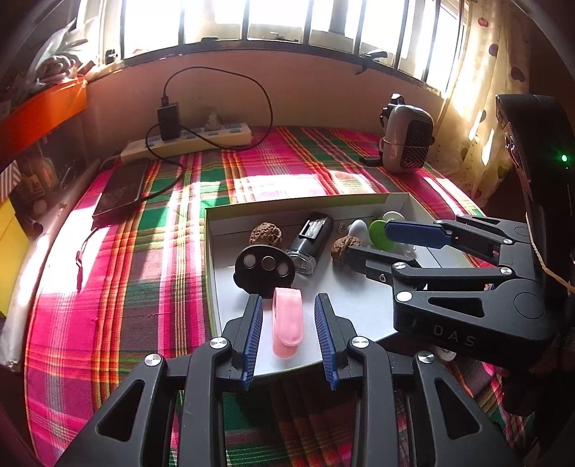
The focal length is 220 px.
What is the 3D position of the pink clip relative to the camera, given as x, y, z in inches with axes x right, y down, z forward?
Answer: (0.0, 2.0, 5.2)
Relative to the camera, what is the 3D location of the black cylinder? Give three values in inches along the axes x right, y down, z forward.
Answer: (0.8, -0.1, 7.5)
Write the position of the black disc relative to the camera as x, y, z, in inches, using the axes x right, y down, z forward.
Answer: (-0.7, 0.7, 6.4)
